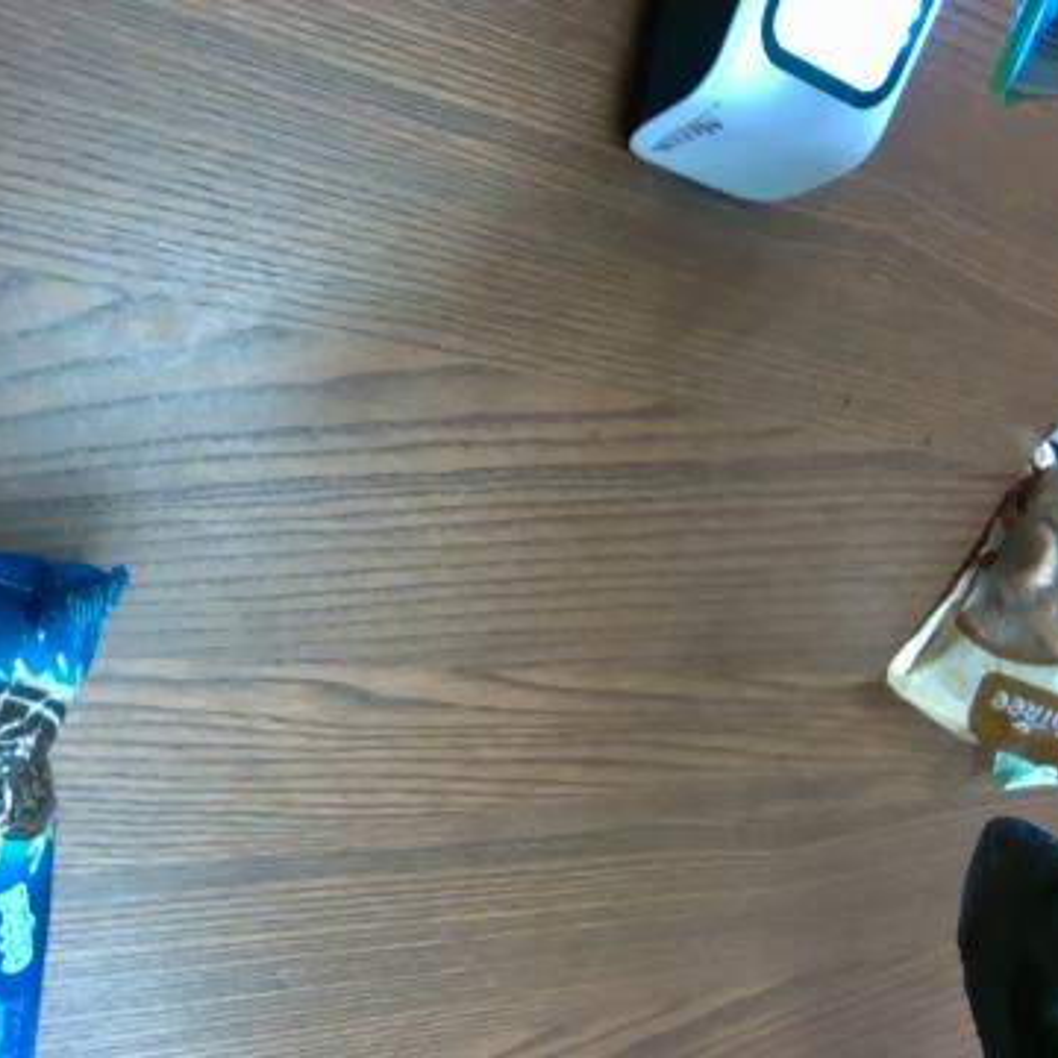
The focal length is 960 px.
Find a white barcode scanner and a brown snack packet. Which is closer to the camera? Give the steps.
White barcode scanner: pixel (771, 74), depth ≈ 33.9 cm
Brown snack packet: pixel (1038, 662), depth ≈ 48.5 cm
Comparison: 33.9 < 48.5
Closer to the camera: white barcode scanner
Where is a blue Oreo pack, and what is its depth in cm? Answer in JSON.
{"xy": [19, 606], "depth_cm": 27.3}
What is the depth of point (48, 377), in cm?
29.7
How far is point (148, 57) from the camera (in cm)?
30.0
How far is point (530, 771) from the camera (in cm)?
40.5
